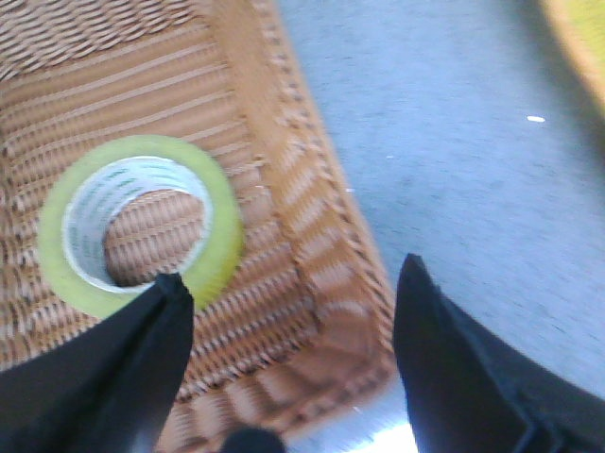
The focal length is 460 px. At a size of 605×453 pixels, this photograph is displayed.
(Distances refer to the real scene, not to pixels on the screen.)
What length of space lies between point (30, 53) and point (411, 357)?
0.356 m

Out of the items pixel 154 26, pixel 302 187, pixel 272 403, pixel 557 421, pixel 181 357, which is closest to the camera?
pixel 557 421

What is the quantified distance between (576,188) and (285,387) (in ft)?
0.819

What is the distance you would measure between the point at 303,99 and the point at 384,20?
0.152 metres

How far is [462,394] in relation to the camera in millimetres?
85

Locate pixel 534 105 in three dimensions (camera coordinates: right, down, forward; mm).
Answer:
(178, -78, 360)

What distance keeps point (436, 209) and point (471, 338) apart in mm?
256

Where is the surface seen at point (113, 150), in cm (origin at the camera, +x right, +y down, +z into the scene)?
(-11.2, -3.3, 27.6)

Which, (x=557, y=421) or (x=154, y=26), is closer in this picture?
(x=557, y=421)

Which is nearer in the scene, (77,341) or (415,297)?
(77,341)

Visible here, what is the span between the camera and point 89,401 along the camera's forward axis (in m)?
0.069

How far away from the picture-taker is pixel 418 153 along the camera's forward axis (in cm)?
34.7

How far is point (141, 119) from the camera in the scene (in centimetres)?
34.2

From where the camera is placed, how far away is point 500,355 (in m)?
0.082

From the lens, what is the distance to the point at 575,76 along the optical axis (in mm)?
369

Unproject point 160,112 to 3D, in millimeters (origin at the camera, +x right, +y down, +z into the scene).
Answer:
(-105, -69, 343)

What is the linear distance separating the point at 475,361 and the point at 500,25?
1.231 ft

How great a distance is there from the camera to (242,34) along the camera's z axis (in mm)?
321

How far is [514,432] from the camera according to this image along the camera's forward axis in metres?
0.069

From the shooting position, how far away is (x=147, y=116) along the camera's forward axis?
34.2cm

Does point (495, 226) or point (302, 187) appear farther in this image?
point (495, 226)

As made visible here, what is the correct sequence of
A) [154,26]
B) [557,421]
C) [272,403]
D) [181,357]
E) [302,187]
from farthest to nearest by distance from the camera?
1. [154,26]
2. [302,187]
3. [272,403]
4. [181,357]
5. [557,421]

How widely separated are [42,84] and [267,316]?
0.243 m
